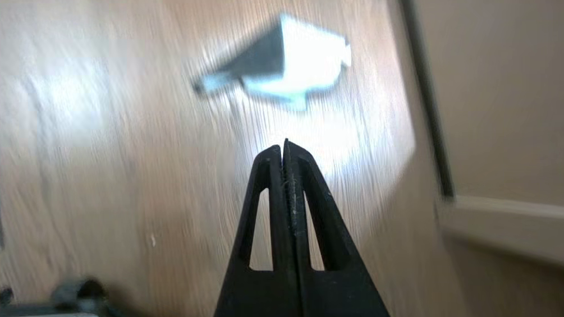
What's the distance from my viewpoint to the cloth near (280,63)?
The cloth near (280,63) sits about 29.4 inches away.
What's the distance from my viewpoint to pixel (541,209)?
Pixel (541,209) sits about 20.3 inches away.
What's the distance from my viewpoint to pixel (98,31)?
Pixel (98,31) sits about 28.4 inches away.
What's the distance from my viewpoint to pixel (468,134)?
Pixel (468,134) sits about 25.4 inches away.
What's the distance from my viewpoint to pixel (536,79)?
Pixel (536,79) sits about 19.0 inches away.
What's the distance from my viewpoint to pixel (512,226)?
Pixel (512,226) sits about 22.3 inches away.
